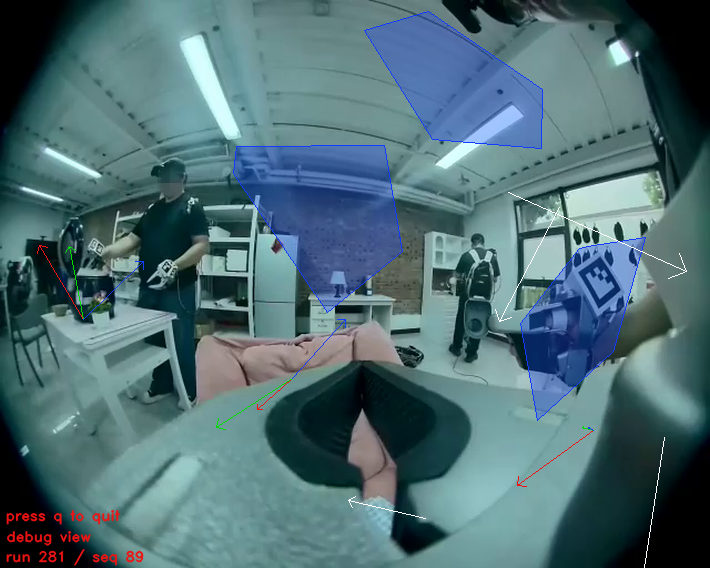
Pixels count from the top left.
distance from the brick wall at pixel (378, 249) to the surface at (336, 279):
1.1 m.
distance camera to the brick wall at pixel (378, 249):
2.9 m.
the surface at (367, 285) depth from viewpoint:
2.6 m.
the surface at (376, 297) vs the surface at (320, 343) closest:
The surface at (320, 343).
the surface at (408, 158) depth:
2.1 m.
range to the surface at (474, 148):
1.3 m.
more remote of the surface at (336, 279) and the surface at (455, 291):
The surface at (455, 291).
